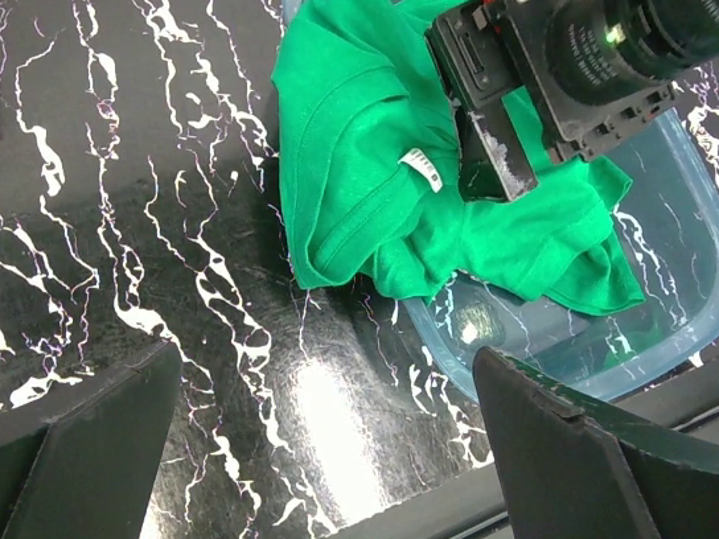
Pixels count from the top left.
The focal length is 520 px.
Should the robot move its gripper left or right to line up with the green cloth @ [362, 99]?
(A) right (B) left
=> (A) right
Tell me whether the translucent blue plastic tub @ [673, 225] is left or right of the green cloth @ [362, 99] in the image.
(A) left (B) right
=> (B) right
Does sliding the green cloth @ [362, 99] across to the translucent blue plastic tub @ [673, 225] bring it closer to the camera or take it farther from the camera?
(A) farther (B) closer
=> (A) farther
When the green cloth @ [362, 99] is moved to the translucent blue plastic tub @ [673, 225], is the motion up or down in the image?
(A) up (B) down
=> (B) down
